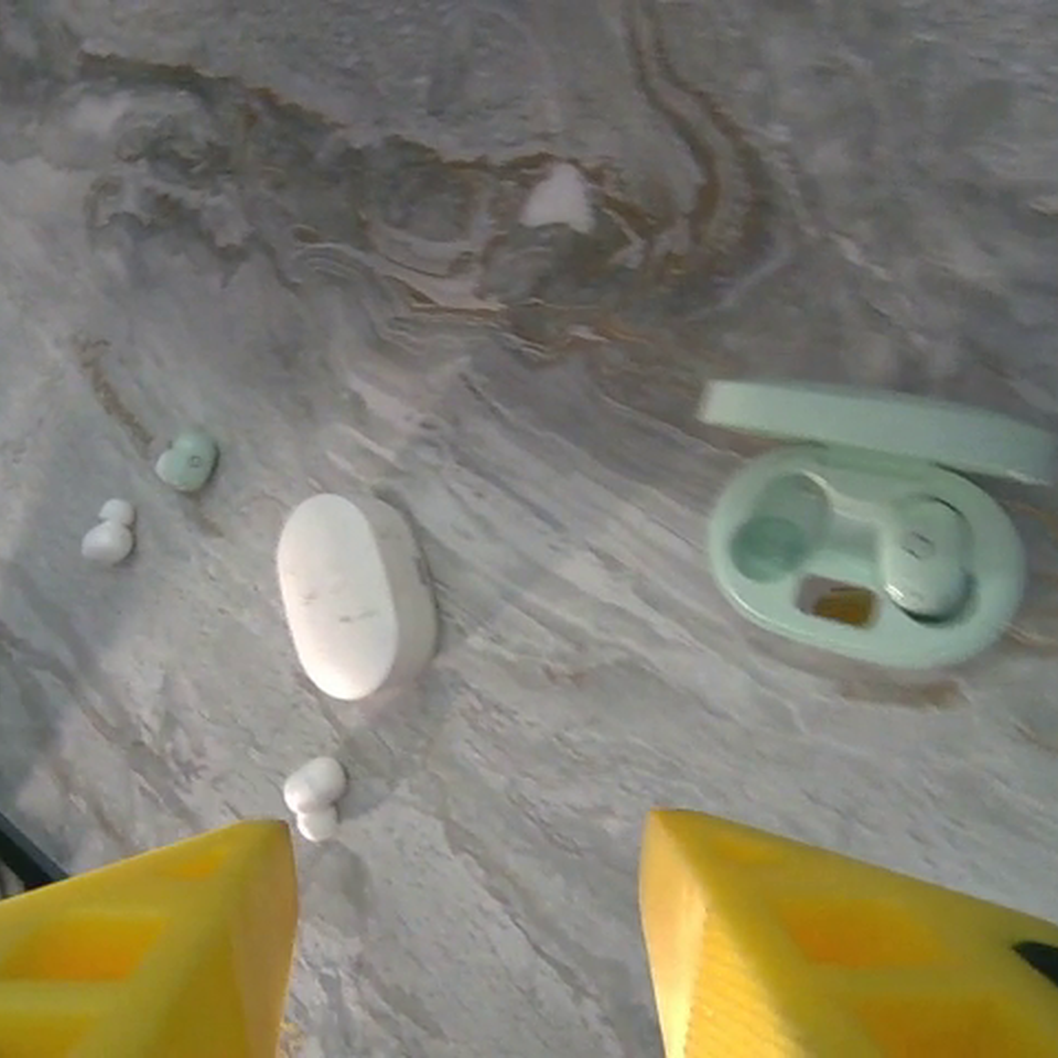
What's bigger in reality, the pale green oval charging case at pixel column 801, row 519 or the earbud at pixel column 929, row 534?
the pale green oval charging case
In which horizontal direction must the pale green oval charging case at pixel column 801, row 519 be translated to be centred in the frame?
left
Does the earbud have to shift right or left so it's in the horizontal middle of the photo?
left
